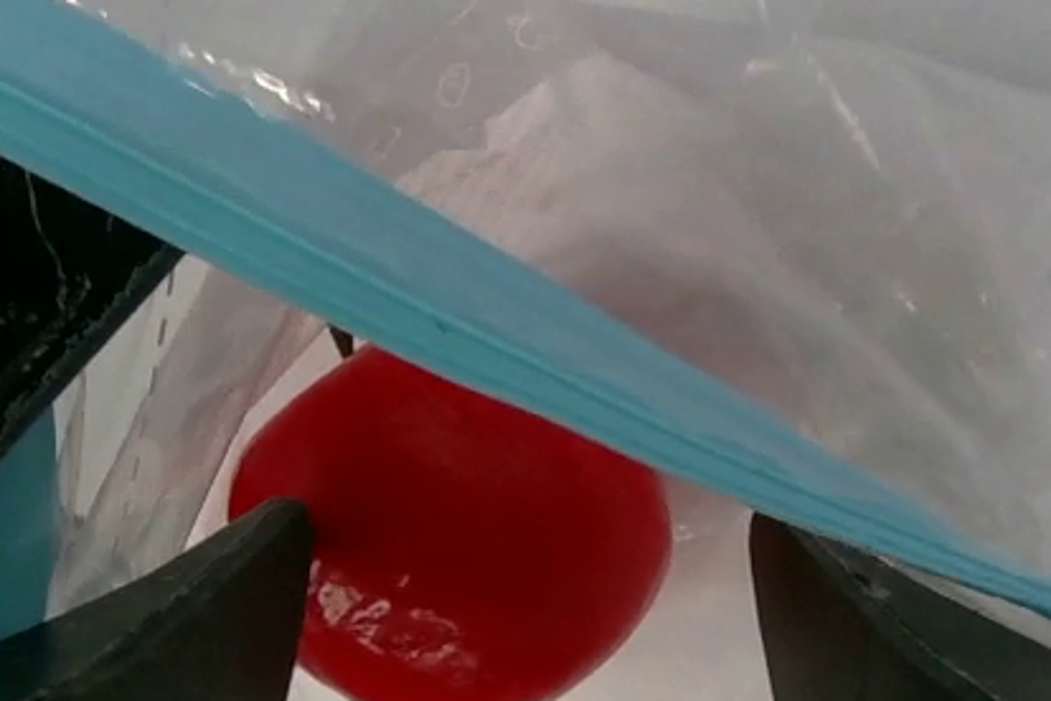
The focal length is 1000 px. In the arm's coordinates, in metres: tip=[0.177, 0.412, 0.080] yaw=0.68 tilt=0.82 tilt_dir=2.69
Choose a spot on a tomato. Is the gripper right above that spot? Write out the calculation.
Tomato: pixel (493, 549)
Going straight down, the gripper lands at: (528, 516)
Gap right in the picture ≈ 0.000 m
Gap up in the picture ≈ -0.002 m
Picture right, in the arm's axes = (cos(yaw), sin(yaw)) = (cos(0.68), sin(0.68)) = (0.778, 0.629)
Picture up, in the arm's axes = (-sin(yaw), cos(yaw)) = (-0.629, 0.778)
Move = gap right · picture right + gap up · picture up = 0.000 · (0.778, 0.629) + (-0.002) · (-0.629, 0.778) = (0.001, -0.002) m
Target = tip + move = (0.177, 0.412) + (0.001, -0.002) = (0.178, 0.410) m
Distance to move = √(0.001² + (-0.002)²) = 0.002 m
Lined up (within 0.02 m)? 0.002 < 0.02, so yes
